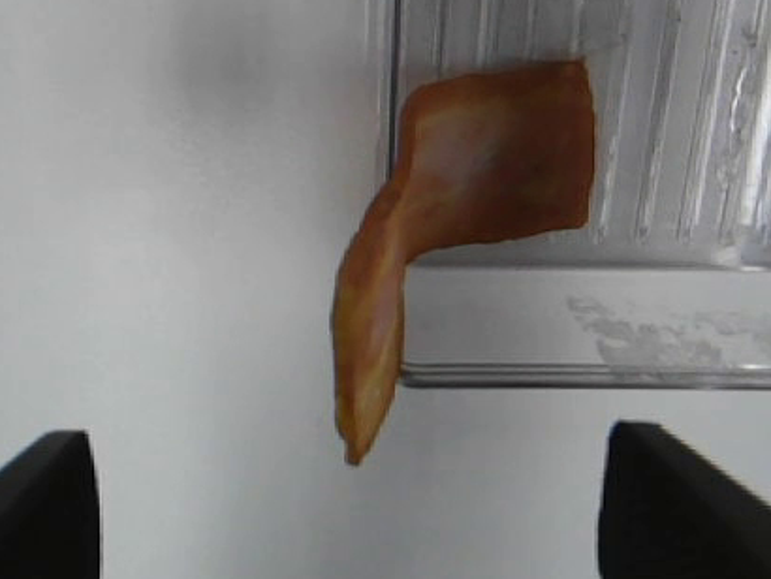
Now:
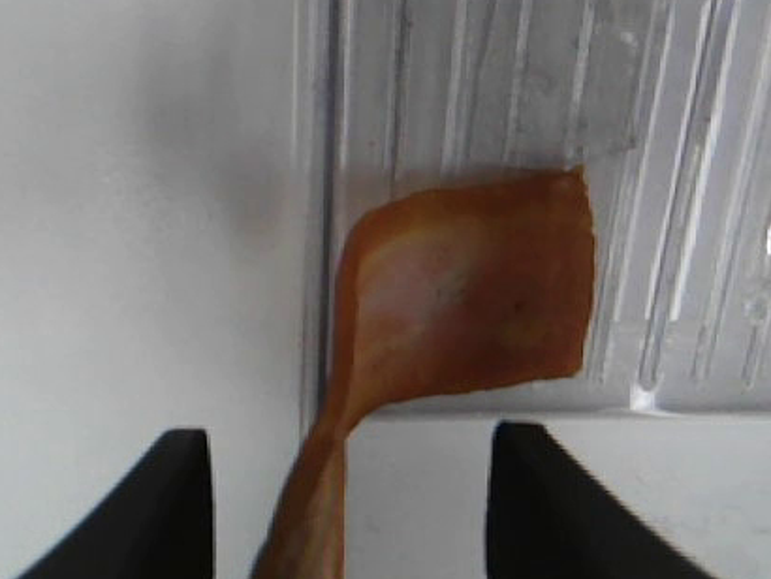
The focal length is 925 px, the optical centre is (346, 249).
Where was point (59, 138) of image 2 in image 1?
[193, 35]
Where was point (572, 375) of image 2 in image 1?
[580, 227]
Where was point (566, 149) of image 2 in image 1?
[572, 44]
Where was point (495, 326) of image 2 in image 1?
[519, 185]
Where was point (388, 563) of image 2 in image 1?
[438, 343]
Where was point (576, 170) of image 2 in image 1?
[579, 60]
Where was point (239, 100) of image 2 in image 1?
[325, 6]
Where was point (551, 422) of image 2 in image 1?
[565, 271]
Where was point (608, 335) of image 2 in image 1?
[608, 198]
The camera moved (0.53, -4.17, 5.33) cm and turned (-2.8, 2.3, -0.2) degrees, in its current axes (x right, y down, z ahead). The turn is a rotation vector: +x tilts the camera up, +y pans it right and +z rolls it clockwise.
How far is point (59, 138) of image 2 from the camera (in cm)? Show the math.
Same point in image 1: (193, 35)
Lens distortion: small
Without the rotation = (193, 35) rotated by (2.8, -2.3, 0.2) degrees = (153, -16)
Shift in y = -16 - 138 = -154 px
Pixels from centre = -16 - 249 = -265 px
Depth = (focal length × move down - pixels from centre × move ahead) / shift = (925 × (-4.17) - (-265) × 5.33) / (-154) = (-3857.25 - (-1412.45)) / (-154) = -2444.8 / (-154) = 15.9 cm
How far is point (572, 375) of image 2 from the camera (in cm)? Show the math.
Same point in image 1: (580, 227)
Lens distortion: small
Without the rotation = (580, 227) rotated by (2.8, -2.3, 0.2) degrees = (542, 183)
Shift in y = 183 - 375 = -192 px
Pixels from centre = 183 - 249 = -66 px
Depth = (focal length × move down - pixels from centre × move ahead) / shift = (925 × (-4.17) - (-66) × 5.33) / (-192) = (-3857.25 - (-351.78)) / (-192) = -3505.47 / (-192) = 18.3 cm
